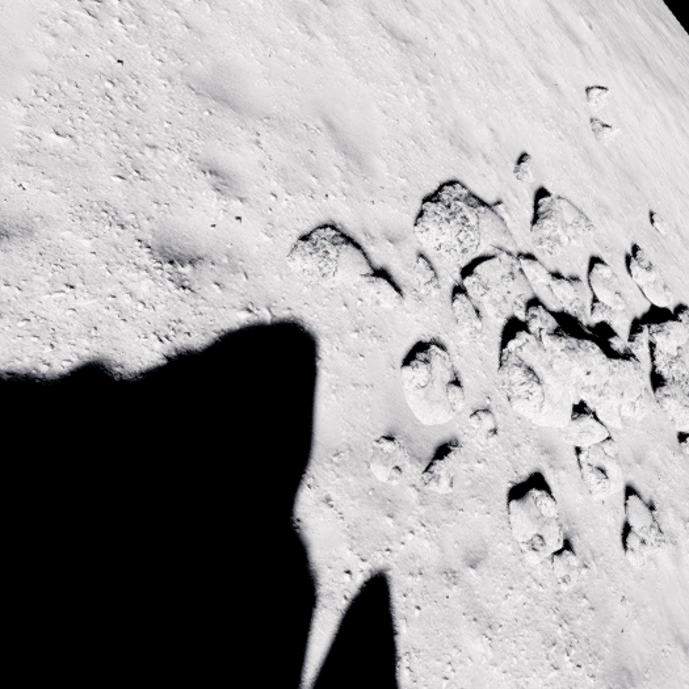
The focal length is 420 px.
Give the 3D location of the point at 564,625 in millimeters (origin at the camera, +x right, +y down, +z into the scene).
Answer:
(2839, 3619, 5582)

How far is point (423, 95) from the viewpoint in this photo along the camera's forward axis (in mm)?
7171

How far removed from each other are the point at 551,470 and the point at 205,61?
7.15 m

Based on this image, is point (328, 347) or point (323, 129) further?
point (323, 129)

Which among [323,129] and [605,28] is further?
[605,28]

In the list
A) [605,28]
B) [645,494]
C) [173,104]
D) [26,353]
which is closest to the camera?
[26,353]

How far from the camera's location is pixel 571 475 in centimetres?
643

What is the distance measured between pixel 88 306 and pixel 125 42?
310cm

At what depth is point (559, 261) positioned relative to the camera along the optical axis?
788cm

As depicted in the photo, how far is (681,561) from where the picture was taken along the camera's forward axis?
737 centimetres

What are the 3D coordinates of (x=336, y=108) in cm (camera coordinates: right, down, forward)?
(-12, -338, 593)

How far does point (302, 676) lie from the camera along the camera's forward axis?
12.3 feet

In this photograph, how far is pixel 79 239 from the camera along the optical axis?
3675 mm

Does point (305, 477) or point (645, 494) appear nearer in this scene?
point (305, 477)

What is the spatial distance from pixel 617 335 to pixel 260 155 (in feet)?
22.0

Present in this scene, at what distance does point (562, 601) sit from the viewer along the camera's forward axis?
18.6 feet

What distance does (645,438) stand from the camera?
771 cm

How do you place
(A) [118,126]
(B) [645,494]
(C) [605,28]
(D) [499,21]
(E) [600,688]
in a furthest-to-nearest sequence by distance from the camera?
(C) [605,28]
(D) [499,21]
(B) [645,494]
(E) [600,688]
(A) [118,126]

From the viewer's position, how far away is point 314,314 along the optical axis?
4779mm

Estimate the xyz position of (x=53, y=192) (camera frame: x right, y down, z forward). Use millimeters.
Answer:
(-2604, -1361, 3656)

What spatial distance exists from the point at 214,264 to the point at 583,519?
625 centimetres

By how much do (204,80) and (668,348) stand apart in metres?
9.44

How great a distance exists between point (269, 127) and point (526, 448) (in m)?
5.53
